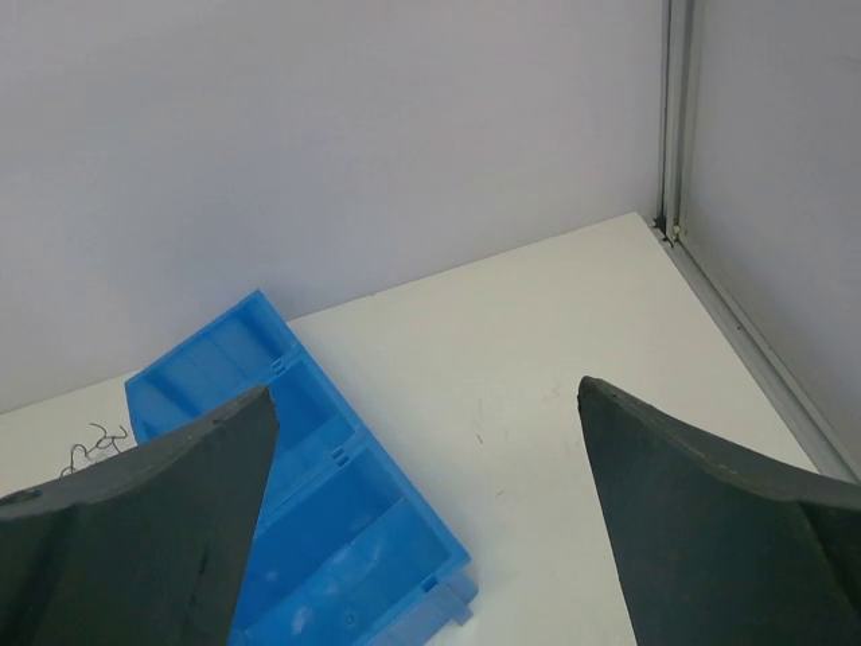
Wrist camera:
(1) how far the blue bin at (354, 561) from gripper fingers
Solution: approximately 0.445 m
